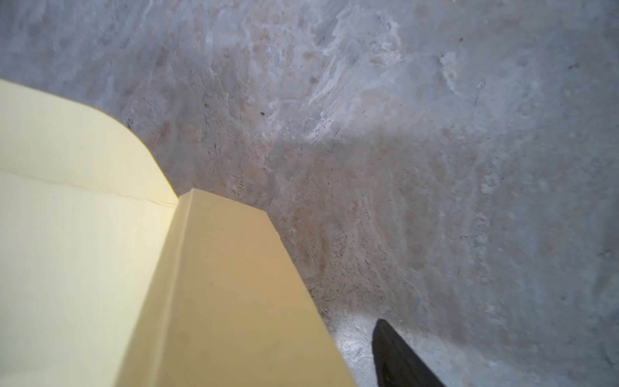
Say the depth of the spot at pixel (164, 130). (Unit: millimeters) It's 191mm away.
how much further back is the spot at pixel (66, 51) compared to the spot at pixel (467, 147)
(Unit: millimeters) The spot at pixel (66, 51) is 118mm farther back.
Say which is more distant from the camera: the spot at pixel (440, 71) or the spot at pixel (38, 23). Probably the spot at pixel (38, 23).
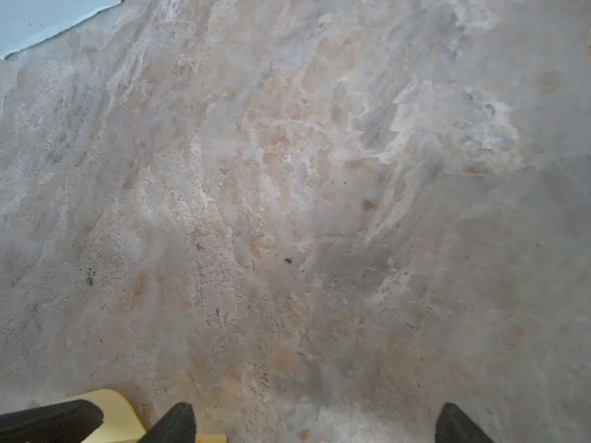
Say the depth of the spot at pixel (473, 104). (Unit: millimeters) It's 115mm away.
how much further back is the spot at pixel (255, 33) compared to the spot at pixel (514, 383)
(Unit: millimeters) The spot at pixel (255, 33) is 70mm farther back.
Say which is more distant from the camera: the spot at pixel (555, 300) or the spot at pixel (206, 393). Probably the spot at pixel (206, 393).
